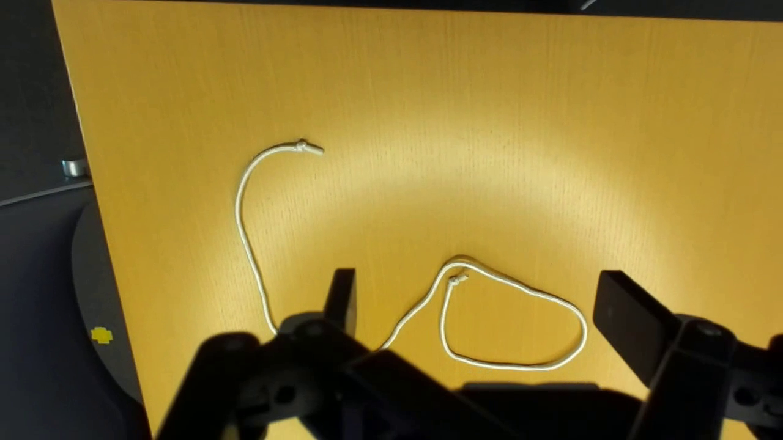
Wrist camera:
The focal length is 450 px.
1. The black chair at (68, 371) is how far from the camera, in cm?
Roughly 68.8 centimetres.
